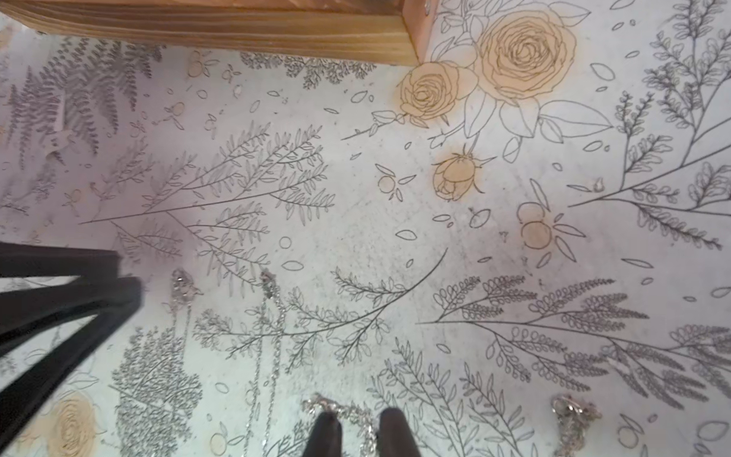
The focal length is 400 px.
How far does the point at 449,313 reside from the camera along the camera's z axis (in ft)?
0.476

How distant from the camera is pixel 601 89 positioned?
13.8cm

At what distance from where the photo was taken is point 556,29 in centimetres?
14.7

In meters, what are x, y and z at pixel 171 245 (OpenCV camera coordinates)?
(-0.098, 0.008, 0.198)

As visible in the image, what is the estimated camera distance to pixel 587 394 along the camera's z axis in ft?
0.416

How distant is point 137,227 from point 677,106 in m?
0.239

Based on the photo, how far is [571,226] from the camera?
13.4cm

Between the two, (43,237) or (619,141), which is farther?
(43,237)

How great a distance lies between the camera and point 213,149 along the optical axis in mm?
197

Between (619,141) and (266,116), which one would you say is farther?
(266,116)

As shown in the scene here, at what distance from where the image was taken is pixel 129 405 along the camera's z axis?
7.66 inches

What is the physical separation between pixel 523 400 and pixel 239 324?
0.117 metres

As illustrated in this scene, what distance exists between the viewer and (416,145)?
0.157 m

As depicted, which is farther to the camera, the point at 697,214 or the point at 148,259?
the point at 148,259

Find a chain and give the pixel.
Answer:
(348, 408)

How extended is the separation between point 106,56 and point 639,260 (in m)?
0.291

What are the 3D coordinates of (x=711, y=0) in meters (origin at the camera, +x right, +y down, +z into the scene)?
(0.116, -0.072, 0.133)

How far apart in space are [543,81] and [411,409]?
12.0 centimetres
